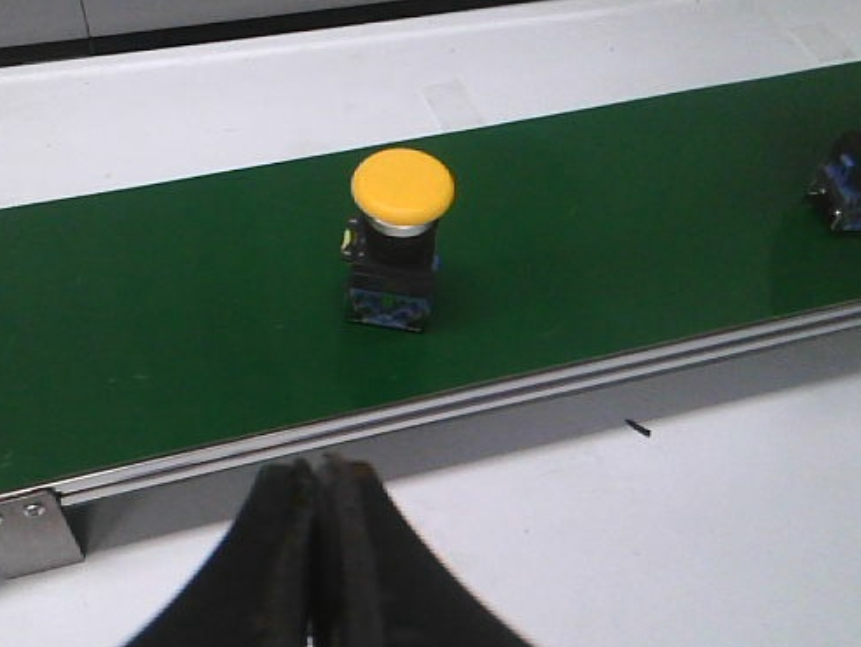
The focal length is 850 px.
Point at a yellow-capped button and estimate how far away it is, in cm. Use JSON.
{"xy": [404, 187], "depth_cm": 31.6}
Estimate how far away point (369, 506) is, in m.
0.103
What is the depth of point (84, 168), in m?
0.525
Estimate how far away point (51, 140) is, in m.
0.538
